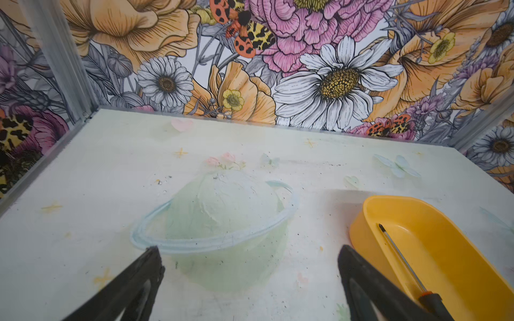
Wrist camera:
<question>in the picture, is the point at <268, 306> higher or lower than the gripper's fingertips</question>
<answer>Lower.</answer>
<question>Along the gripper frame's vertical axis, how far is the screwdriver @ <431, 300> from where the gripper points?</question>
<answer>Down: 0.186 meters.</answer>
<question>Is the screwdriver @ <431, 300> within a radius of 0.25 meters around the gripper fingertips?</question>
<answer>Nope.</answer>
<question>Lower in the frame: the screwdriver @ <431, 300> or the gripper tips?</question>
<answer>The screwdriver @ <431, 300>.</answer>
